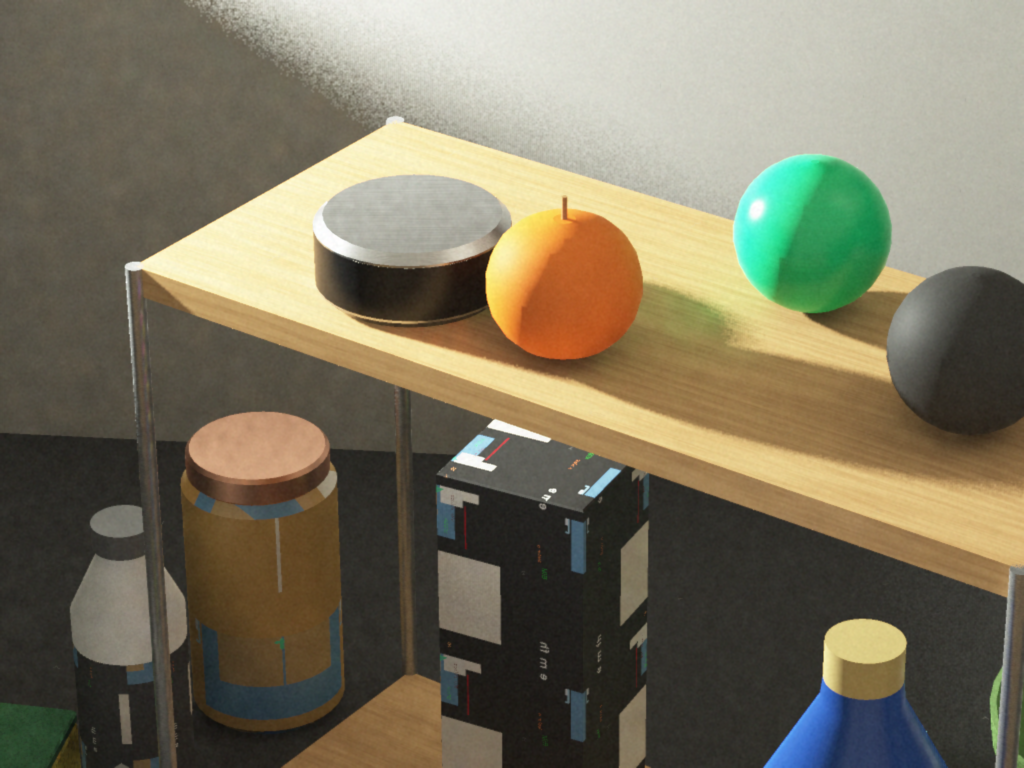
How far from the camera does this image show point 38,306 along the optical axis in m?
2.007

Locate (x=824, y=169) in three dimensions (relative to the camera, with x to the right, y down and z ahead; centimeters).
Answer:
(13.0, -8.9, 144.3)

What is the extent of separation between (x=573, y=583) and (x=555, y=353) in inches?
6.70

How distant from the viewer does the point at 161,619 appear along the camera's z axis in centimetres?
160.0

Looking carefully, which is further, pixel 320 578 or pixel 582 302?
pixel 320 578

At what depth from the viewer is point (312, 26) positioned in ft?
6.246

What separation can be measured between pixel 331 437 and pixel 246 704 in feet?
0.985

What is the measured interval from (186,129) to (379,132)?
1.080 ft

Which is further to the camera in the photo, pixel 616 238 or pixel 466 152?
pixel 466 152

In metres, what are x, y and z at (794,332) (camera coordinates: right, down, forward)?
(0.119, -0.022, 1.457)

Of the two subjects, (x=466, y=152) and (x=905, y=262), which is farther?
(x=905, y=262)

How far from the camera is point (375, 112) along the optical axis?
6.314 ft

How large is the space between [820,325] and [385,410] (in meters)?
0.591

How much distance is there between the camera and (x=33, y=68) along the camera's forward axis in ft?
6.347

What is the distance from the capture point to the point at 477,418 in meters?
2.012

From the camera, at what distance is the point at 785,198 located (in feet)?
4.712

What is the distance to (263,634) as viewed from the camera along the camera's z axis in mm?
1739
